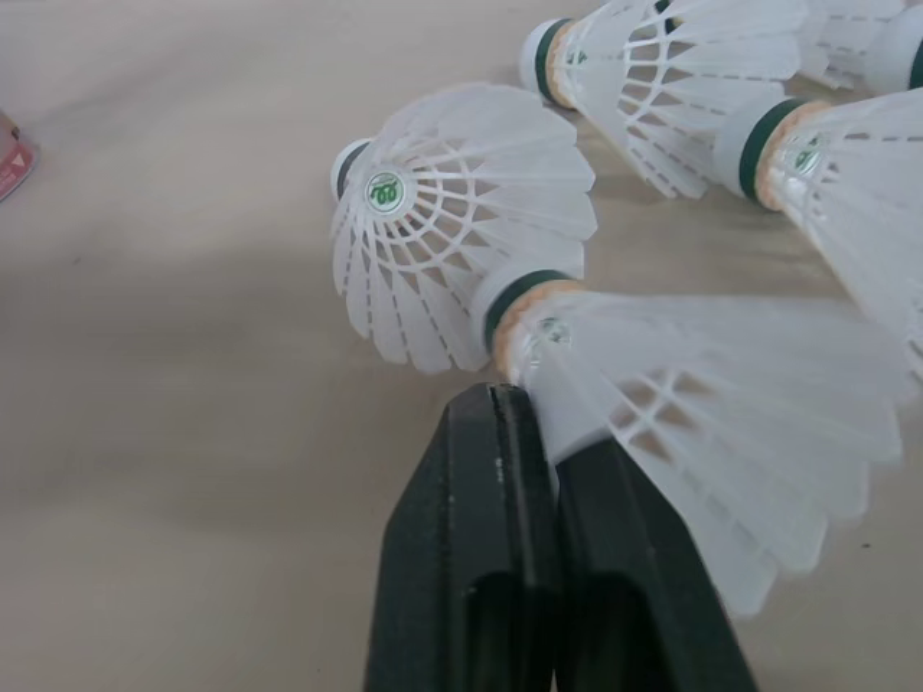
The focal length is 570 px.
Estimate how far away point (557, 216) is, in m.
0.14
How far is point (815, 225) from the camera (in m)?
0.12
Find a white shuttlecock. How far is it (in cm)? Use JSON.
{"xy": [472, 180], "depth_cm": 13.7}
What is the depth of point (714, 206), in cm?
15.0
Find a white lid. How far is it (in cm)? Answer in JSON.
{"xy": [889, 58], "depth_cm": 14.7}
